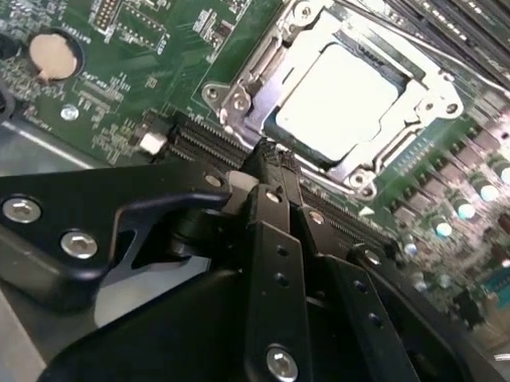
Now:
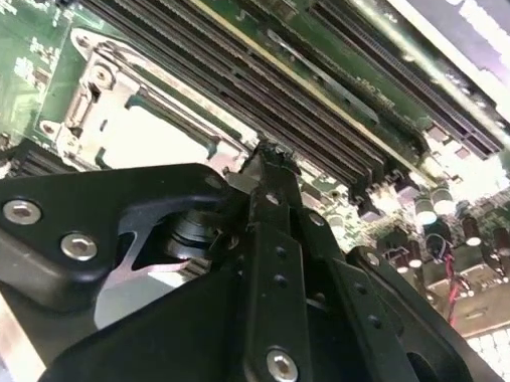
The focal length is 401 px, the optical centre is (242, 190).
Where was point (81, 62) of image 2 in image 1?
[275, 7]
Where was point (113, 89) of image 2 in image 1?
[313, 29]
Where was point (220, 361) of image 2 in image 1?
on the gripper
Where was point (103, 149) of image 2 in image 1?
[277, 107]
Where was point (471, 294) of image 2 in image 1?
out of view
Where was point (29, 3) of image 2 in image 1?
out of view
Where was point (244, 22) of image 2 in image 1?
out of view
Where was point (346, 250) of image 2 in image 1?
[509, 205]
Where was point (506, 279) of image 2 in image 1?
out of view
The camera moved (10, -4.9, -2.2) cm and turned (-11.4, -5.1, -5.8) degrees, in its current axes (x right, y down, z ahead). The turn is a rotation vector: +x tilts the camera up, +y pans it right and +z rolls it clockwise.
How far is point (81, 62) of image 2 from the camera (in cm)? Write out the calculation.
Match in image 1: (275, 7)
Lens distortion: small
Without the rotation = (275, 7) rotated by (11.4, 5.1, 5.8) degrees = (343, -97)
Shift in x = 343 - 81 = 262 px
Pixels from centre = 343 - 242 = 101 px
Depth = (focal length * move right - pixels from centre * move ahead) / shift = (401 * 10 - 101 * (-2.2)) / 262 = (4010 - (-222.2)) / 262 = 4232.2 / 262 = 16.2 cm
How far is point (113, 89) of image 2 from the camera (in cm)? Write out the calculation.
Match in image 1: (313, 29)
Lens distortion: small
Without the rotation = (313, 29) rotated by (11.4, 5.1, 5.8) degrees = (383, -67)
Shift in x = 383 - 113 = 270 px
Pixels from centre = 383 - 242 = 141 px
Depth = (focal length * move right - pixels from centre * move ahead) / shift = (401 * 10 - 141 * (-2.2)) / 270 = (4010 - (-310.2)) / 270 = 4320.2 / 270 = 16.0 cm
